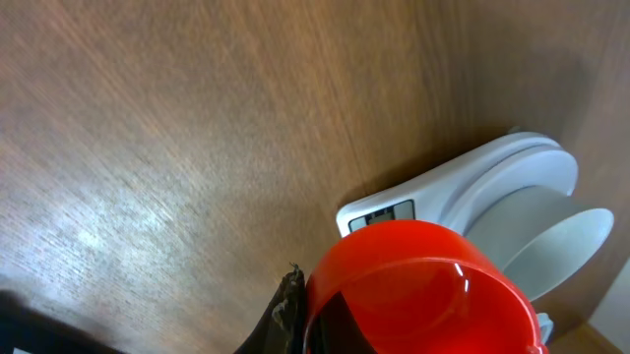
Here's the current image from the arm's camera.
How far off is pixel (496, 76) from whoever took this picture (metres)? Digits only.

0.240

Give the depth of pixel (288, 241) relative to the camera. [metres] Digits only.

0.265

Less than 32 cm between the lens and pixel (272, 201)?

yes

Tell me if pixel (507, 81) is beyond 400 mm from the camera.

no

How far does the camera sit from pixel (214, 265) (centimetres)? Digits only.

25.2

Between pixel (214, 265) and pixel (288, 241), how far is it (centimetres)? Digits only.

6.2

